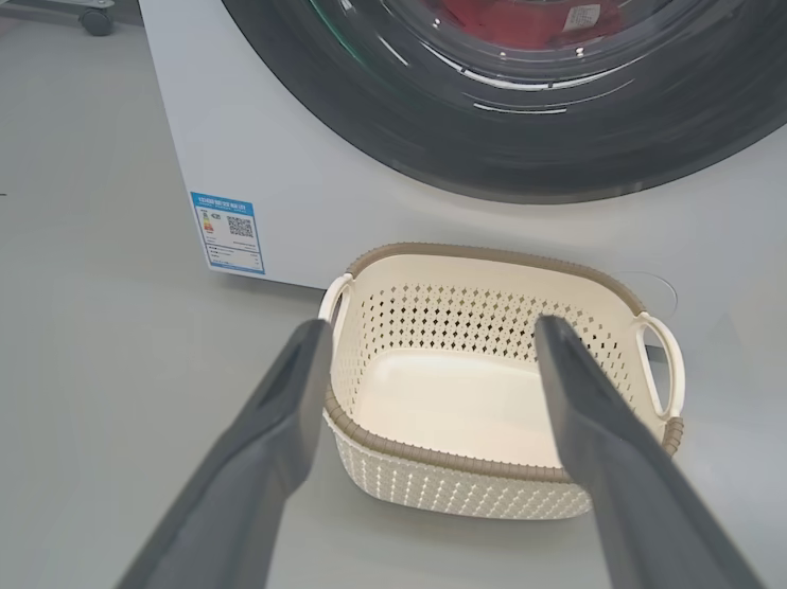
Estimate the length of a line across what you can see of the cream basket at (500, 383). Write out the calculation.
True span ~ 19.8 cm
Endpoints: (491, 517), (509, 252)
Apparent span = sqrt((509 - 491)**2 + (517 - 252)**2) = 266 px
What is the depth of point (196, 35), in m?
0.341
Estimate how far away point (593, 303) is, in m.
0.438
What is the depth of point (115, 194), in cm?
57.9
